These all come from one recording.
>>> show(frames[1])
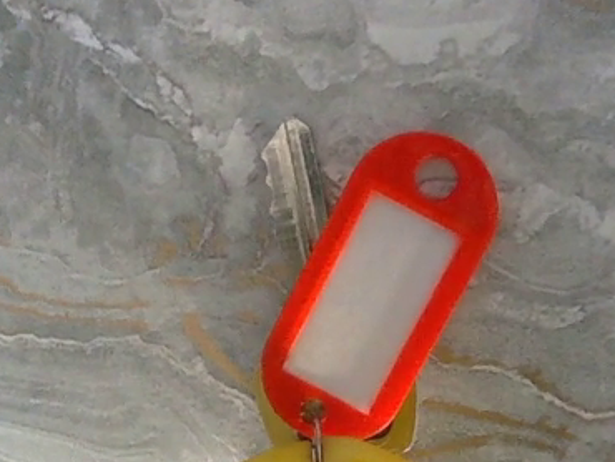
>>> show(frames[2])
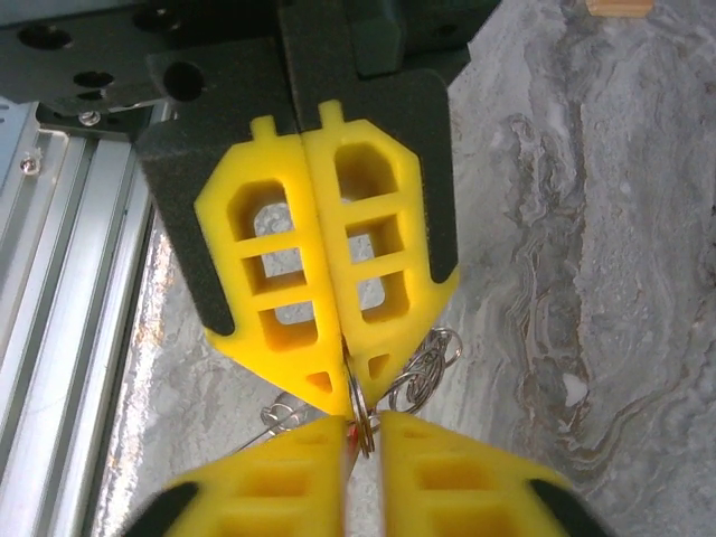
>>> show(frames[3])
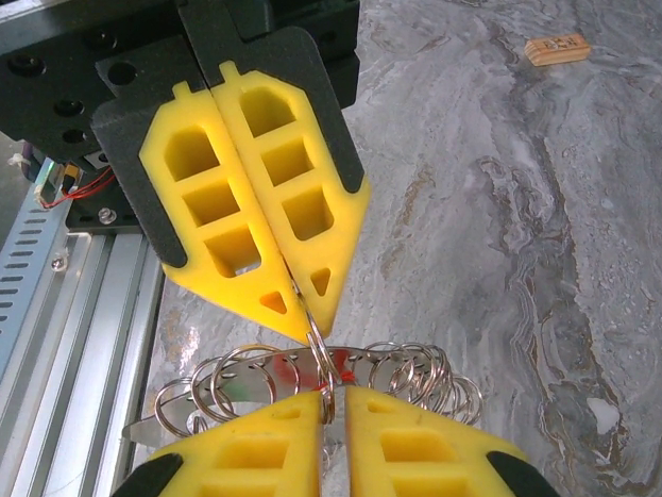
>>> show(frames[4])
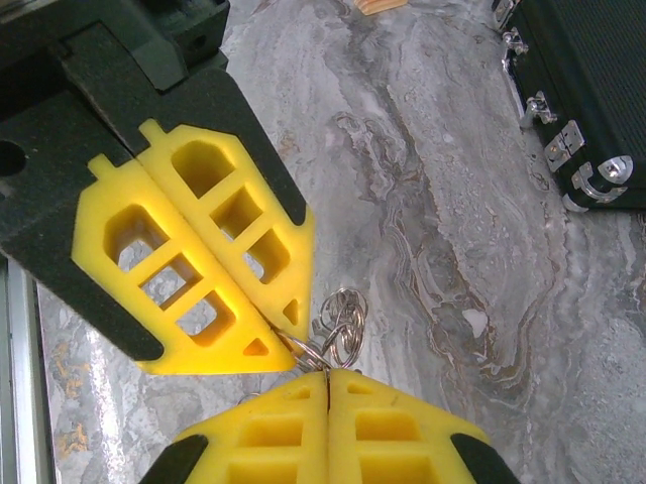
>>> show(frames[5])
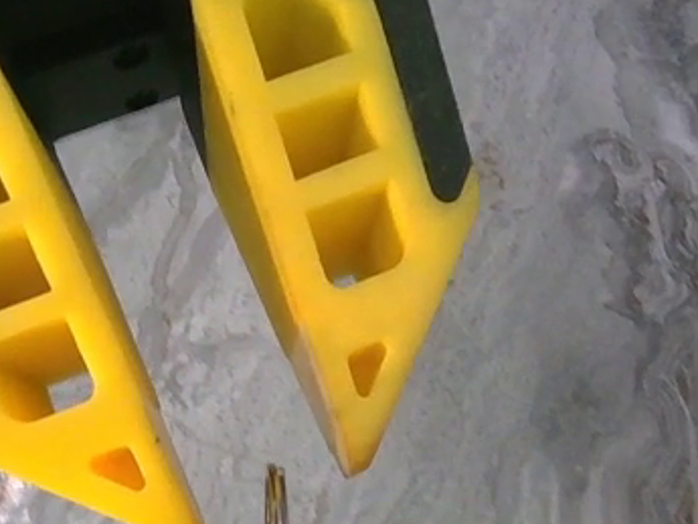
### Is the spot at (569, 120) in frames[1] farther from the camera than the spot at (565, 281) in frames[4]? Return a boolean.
False

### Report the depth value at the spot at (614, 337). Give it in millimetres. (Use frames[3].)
~285 mm

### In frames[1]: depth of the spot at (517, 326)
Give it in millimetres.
~95 mm

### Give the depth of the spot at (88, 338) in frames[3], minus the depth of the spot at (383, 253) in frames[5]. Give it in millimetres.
187 mm

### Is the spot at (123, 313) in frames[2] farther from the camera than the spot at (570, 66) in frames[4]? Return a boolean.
False

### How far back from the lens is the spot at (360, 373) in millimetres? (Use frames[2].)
~93 mm

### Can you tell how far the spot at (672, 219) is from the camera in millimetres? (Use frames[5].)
~361 mm

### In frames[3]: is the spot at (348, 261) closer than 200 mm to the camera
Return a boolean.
True

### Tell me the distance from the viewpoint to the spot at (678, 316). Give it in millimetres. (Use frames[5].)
~331 mm

